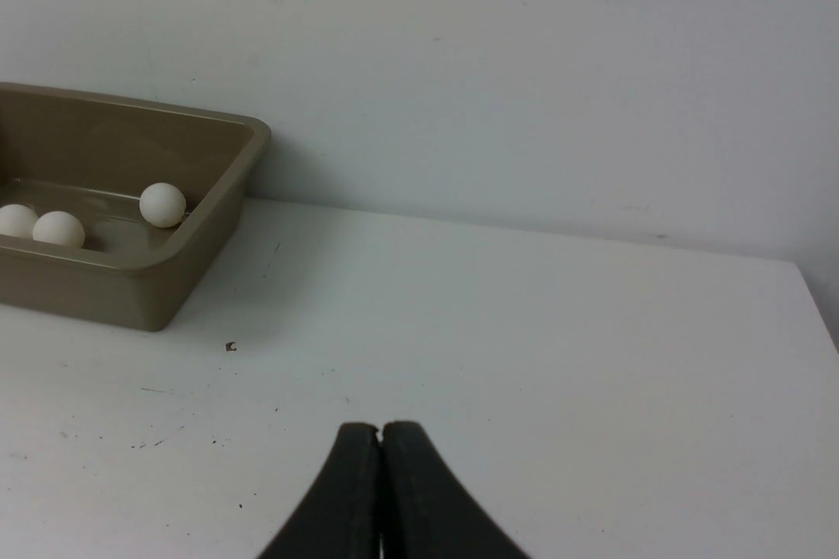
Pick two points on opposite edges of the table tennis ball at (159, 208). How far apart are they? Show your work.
Real size ≈ 3.9 cm
Opposite edges: (152, 224), (172, 185)
Size in the image = sqrt((172 - 152)^2 + (224 - 185)^2) = 44 px
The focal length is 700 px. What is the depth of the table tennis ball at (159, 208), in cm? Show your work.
Distance from the camera = focal length * real size / size in the image = 700 * 3.9 / 44 = 62.0 cm
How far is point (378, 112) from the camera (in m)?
0.61
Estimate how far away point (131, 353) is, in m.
0.52
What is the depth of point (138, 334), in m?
0.54
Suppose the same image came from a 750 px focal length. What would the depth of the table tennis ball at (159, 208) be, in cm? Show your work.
Distance from the camera = focal length * real size / size in the image = 750 * 3.9 / 44 = 66.5 cm
